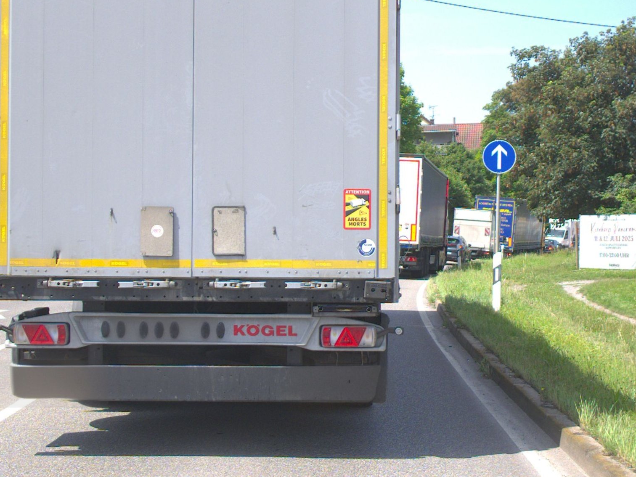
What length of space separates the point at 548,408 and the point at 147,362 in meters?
3.18

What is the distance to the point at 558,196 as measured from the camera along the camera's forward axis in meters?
54.5

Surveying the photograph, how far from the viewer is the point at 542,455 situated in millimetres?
9455

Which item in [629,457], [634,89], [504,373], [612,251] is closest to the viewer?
[629,457]

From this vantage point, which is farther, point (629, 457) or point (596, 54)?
point (596, 54)

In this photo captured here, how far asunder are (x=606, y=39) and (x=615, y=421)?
45626 mm

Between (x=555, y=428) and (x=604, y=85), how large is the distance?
42264 mm

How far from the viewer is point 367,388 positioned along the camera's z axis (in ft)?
29.3

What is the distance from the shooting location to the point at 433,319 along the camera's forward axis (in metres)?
23.2

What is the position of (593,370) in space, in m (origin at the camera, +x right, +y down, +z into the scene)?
(2.60, 1.24, 13.65)

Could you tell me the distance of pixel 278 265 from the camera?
8791 mm

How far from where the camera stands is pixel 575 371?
13.0 metres

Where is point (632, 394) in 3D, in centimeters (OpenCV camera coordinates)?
(243, 120, 1118)

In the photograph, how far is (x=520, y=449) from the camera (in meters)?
9.72

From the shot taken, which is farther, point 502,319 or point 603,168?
point 603,168

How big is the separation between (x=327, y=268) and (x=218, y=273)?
67 centimetres

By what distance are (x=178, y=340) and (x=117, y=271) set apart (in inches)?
23.4

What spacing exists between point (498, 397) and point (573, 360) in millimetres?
1226

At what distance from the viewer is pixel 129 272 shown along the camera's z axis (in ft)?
28.9

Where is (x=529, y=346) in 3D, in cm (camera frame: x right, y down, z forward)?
(232, 117, 1582)

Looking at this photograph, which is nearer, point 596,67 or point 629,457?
point 629,457

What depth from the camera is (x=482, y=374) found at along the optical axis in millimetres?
14614

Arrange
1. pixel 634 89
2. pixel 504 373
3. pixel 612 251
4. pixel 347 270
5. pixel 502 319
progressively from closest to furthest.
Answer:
pixel 347 270, pixel 504 373, pixel 502 319, pixel 612 251, pixel 634 89
